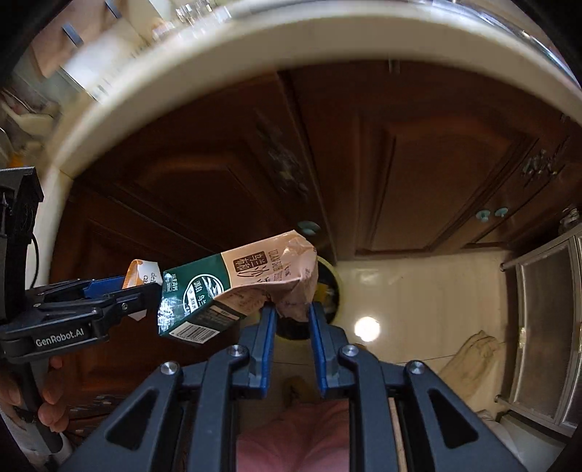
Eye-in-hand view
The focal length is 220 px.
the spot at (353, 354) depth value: 7.5 centimetres
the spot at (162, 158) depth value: 22.0 centimetres
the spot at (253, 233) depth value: 49.8 centimetres
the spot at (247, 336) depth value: 9.2 centimetres
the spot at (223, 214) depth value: 39.1 centimetres
